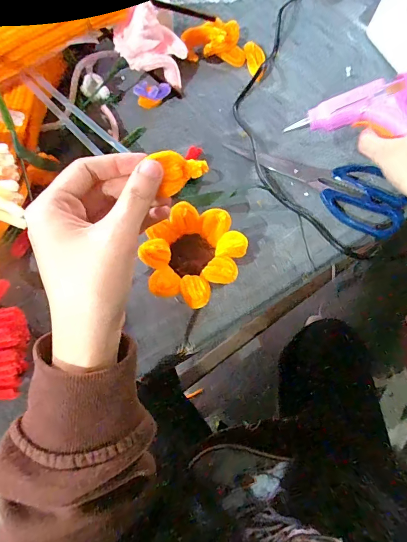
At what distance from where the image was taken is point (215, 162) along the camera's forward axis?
0.35m

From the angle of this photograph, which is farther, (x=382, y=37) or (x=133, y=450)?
(x=382, y=37)

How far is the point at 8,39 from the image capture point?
296 mm

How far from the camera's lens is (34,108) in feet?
1.11

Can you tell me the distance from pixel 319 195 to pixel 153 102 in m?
0.20

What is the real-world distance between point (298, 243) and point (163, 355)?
0.516ft

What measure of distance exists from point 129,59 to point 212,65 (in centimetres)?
10.8

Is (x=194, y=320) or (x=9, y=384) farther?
(x=194, y=320)

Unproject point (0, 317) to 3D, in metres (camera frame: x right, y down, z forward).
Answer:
(-0.143, 0.033, 0.242)

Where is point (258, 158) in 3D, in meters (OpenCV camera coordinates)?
(0.057, -0.116, 0.357)

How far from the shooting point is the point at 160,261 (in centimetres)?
27.7

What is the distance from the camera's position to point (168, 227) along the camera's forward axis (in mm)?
289

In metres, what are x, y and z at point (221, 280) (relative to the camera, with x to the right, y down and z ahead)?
(0.015, 0.007, 0.277)

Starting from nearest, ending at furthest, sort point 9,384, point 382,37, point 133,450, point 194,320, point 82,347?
point 82,347
point 133,450
point 9,384
point 194,320
point 382,37

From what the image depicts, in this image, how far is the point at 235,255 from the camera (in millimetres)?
285

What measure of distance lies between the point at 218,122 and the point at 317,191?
0.13m

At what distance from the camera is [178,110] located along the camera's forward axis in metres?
0.38

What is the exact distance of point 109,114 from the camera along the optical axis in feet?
1.21

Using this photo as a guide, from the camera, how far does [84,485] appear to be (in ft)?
0.63

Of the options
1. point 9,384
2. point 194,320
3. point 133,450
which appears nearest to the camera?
point 133,450

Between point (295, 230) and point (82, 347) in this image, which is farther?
point (295, 230)

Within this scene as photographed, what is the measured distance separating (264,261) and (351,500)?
44.6cm

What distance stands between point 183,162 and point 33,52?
0.20 m
